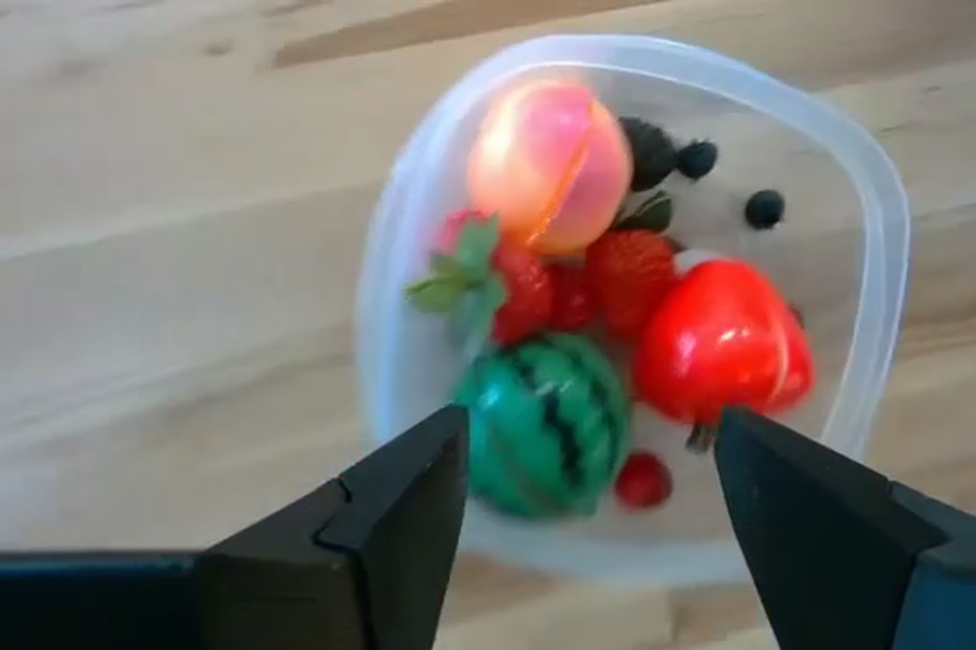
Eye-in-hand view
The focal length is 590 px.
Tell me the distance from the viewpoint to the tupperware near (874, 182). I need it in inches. ~9.7 in
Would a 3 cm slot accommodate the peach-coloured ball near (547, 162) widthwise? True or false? false
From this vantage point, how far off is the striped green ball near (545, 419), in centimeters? ~18.0 cm
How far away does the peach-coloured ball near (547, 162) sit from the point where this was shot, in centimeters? ~17.3 cm
